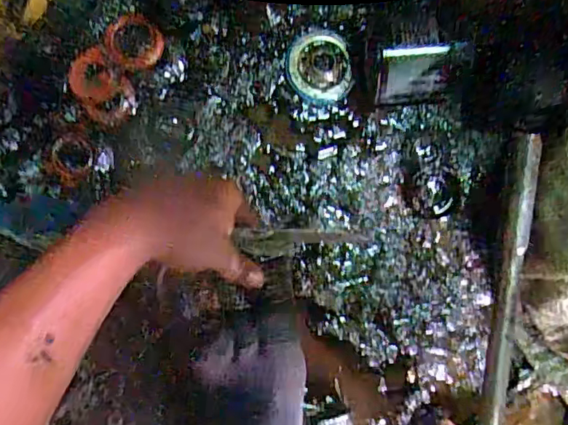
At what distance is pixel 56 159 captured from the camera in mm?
483

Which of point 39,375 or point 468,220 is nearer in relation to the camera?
point 39,375

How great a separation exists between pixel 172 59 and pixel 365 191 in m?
0.21

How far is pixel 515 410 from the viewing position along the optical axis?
50.1 cm

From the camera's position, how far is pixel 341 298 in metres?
0.50

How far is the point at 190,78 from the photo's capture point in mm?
483

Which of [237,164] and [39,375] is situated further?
[237,164]

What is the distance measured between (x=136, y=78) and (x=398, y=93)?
0.782ft

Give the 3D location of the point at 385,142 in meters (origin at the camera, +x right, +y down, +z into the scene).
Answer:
(0.094, -0.065, 0.492)

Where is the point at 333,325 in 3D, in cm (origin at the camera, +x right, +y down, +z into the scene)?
(4.6, 10.6, 49.9)

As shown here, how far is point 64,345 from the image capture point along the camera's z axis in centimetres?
26.4

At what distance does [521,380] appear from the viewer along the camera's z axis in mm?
502

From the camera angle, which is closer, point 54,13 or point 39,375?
point 39,375

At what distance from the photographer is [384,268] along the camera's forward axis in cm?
49.7

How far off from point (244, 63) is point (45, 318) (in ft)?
0.99

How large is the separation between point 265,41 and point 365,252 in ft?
0.70

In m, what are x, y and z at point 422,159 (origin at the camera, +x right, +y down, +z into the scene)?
(0.129, -0.049, 0.493)

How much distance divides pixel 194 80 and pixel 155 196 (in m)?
0.11

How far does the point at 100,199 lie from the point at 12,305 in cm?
23.4

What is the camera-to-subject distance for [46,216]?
0.48 metres

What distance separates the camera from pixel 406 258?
0.50 metres
